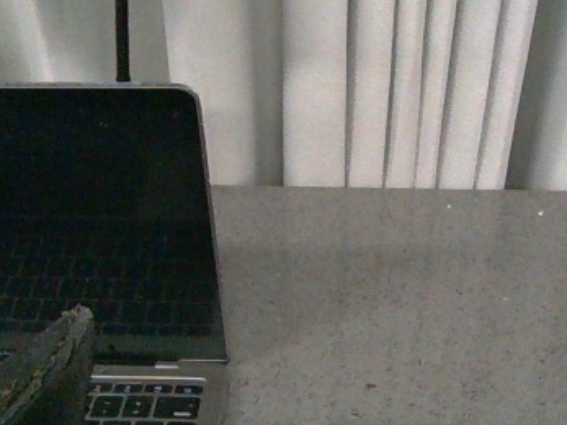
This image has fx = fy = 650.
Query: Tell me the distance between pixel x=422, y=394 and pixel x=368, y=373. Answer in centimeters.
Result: Approximately 3.8 centimeters.
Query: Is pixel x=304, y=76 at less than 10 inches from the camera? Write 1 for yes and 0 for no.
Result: 0
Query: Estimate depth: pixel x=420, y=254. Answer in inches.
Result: Close to 21.3 inches.
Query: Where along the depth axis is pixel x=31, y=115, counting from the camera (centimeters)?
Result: 30.5 centimeters or so.
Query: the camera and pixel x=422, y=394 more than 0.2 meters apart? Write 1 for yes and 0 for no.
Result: 1
